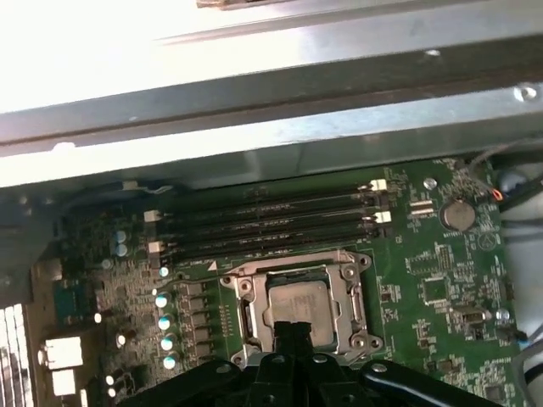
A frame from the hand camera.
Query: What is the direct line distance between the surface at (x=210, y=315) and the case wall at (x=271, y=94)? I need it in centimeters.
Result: 18.4 cm
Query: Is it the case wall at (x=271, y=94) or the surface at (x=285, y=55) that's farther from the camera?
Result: The surface at (x=285, y=55)
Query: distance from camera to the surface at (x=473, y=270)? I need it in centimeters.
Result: 22.6 cm
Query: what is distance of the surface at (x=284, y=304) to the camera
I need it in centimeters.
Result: 22.1 cm
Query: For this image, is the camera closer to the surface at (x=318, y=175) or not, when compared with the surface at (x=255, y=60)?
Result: Yep
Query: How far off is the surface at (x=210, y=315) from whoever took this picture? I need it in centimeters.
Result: 23.0 cm
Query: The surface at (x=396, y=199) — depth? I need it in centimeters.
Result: 22.9 cm
